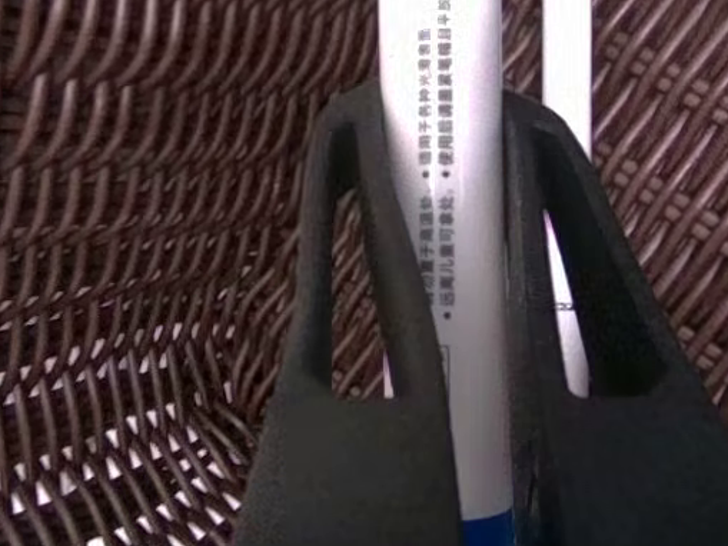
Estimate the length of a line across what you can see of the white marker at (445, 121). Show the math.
True span ≈ 1.9 cm
Endpoints: (386, 123), (499, 120)
Span in pixels = √((499 - 386)² + (123 - 120)²) = 113 px
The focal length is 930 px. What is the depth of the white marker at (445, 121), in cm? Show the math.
Distance = focal length × true span / span in pixels = 930 × 1.9 / 113 = 15.6 cm
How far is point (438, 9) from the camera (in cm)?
15.4
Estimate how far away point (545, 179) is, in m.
0.152
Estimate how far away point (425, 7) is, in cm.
15.5
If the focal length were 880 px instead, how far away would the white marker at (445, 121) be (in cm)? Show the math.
Distance = focal length × true span / span in pixels = 880 × 1.9 / 113 = 14.8 cm
